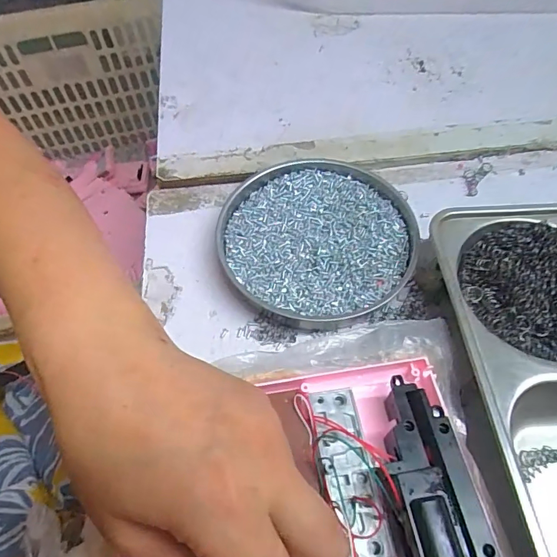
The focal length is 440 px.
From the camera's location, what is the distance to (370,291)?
290 mm

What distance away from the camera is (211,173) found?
36.1 cm

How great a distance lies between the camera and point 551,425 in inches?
9.60

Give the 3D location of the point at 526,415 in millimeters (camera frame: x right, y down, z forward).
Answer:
(137, 76, 244)

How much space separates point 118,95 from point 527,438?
127.3 cm

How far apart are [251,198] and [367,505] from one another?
8.63 inches

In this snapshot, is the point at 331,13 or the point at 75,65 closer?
the point at 331,13

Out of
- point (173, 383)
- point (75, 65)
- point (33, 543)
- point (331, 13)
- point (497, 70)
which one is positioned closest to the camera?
point (173, 383)

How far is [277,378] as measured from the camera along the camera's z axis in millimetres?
234

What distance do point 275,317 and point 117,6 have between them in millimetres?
1093

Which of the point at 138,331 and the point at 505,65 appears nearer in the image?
the point at 138,331

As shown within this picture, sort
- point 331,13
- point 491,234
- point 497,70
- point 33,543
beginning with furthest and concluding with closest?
point 331,13
point 497,70
point 491,234
point 33,543

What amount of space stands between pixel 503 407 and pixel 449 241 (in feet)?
0.343

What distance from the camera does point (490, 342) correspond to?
240 millimetres

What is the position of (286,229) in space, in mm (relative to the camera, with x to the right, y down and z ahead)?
(6, -35, 318)

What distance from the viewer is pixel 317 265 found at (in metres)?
0.314

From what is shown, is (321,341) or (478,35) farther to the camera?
(478,35)

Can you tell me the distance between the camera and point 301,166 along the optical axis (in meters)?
0.341

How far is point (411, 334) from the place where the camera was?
248mm

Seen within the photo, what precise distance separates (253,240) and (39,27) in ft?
3.459

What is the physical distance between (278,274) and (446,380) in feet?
0.410

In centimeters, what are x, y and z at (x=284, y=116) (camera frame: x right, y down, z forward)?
(0.6, -14.6, 39.8)

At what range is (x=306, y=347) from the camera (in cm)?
25.2
